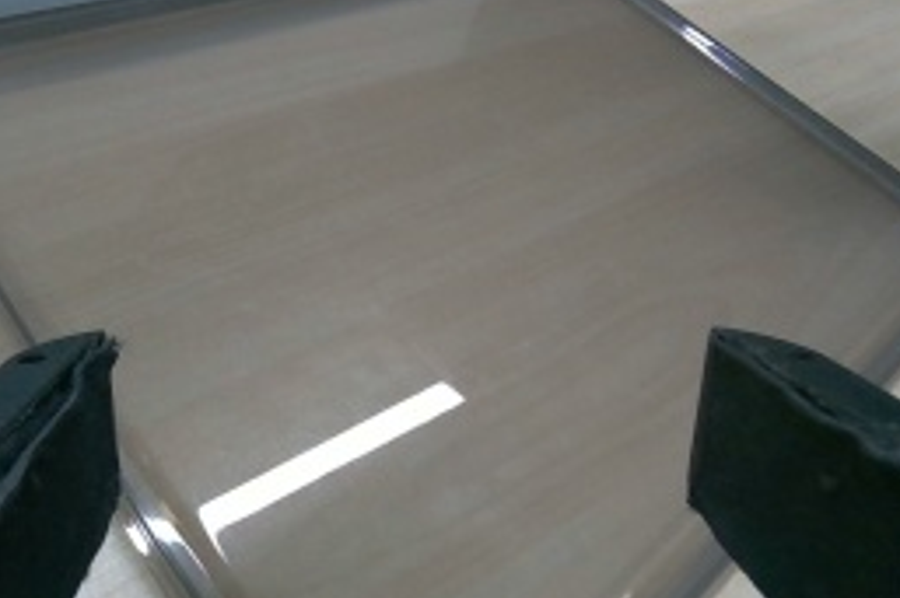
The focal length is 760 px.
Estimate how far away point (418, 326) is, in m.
0.20
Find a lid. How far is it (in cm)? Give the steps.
Position in the image: (393, 246)
Edge pixels: (115, 3), (726, 570)
Span in pixels = sqrt((726 - 115)**2 + (570 - 3)**2) = 834 px
Real span ~ 24.5 cm
Depth = focal length * real span / span in pixels = 760 * 24.5 / 834 = 22.3 cm
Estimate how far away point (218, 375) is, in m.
0.18
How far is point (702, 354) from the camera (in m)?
0.22
